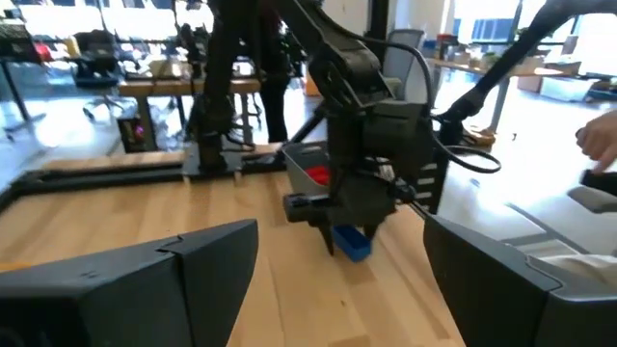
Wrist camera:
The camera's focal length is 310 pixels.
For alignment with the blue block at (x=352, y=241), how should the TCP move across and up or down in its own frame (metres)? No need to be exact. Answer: right: 0.05 metres, then down: 0.19 metres
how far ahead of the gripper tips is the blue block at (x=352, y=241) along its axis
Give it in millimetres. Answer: 299 millimetres
